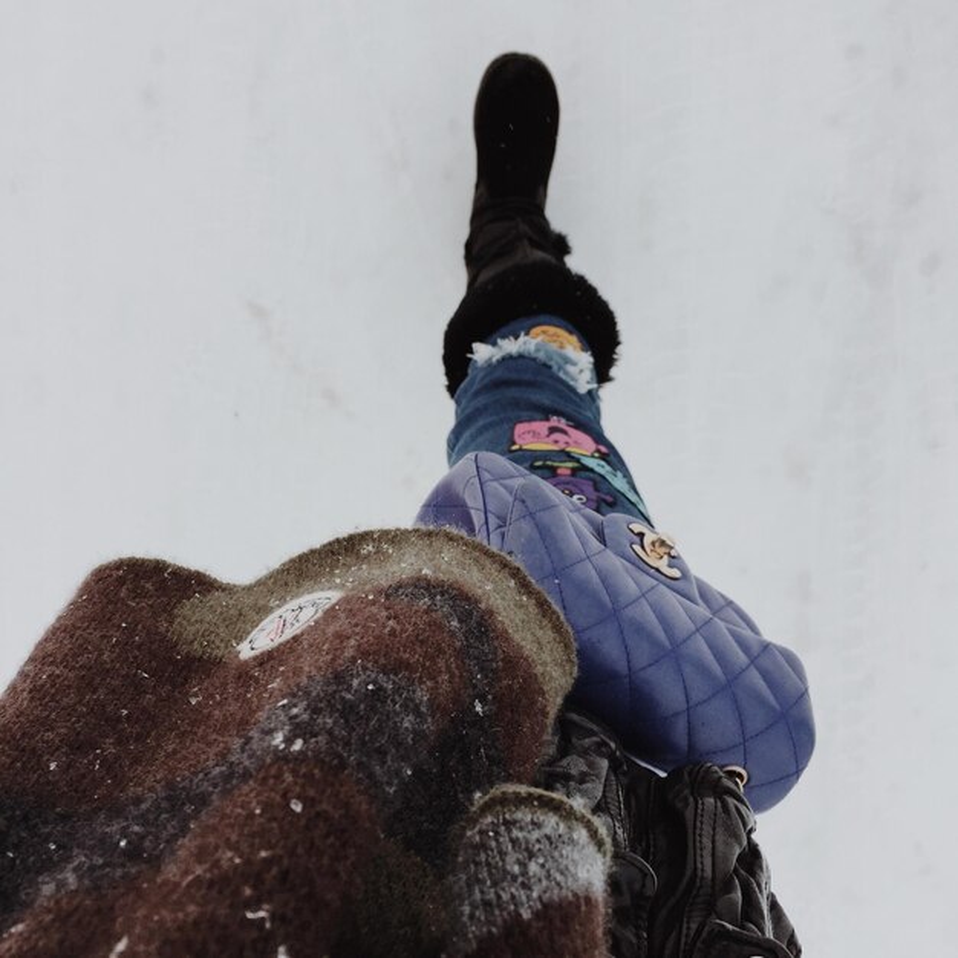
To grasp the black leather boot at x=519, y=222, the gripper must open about 96 millimeters.
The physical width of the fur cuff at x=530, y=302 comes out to 147 millimeters.
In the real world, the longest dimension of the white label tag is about 57 millimeters.
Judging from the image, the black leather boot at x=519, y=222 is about 341 millimeters long.
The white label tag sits 564 millimeters from the camera.
